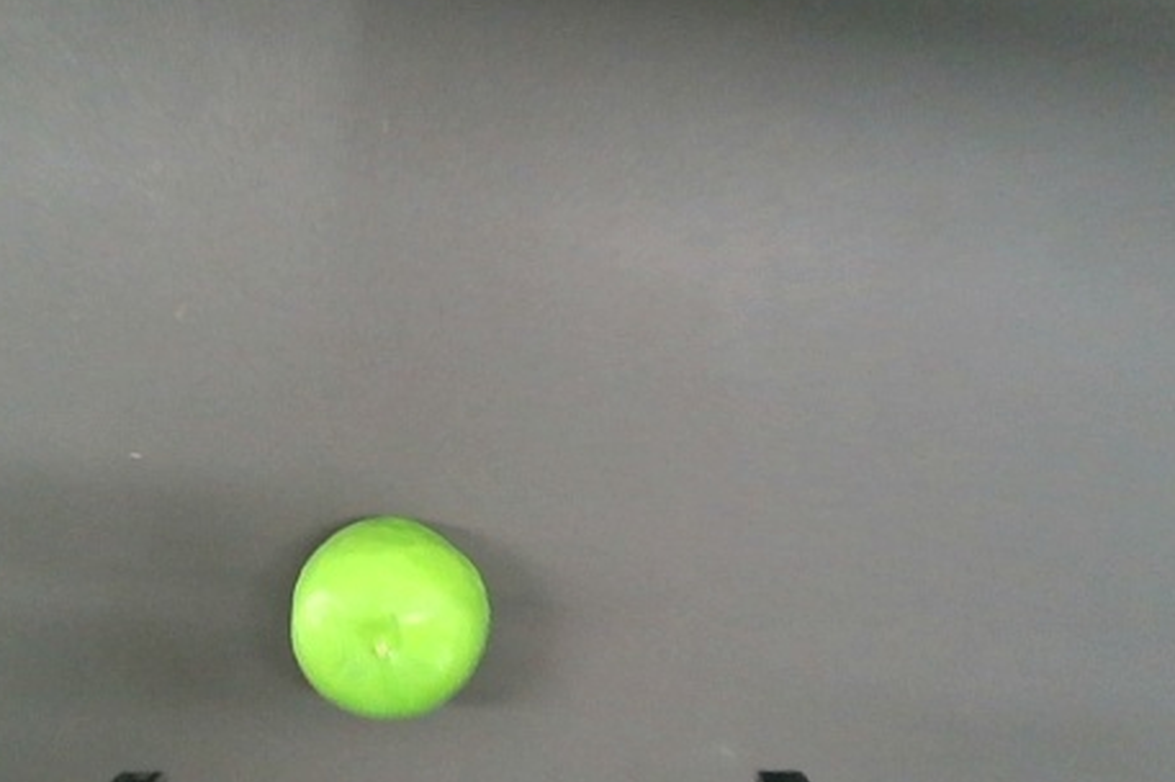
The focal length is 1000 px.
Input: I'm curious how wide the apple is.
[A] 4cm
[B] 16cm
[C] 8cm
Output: C
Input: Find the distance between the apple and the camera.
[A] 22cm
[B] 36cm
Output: B
